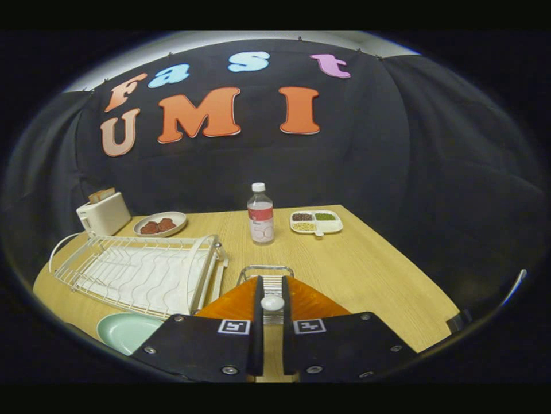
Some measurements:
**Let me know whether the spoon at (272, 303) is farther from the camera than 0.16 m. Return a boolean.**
false

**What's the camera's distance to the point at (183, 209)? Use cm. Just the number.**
73.6

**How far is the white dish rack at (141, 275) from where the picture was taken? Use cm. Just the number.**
31.2

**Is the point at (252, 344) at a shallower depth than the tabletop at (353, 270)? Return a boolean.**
true

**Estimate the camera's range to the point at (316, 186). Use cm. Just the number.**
75.0

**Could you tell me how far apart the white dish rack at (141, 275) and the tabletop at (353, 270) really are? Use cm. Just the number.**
46.3

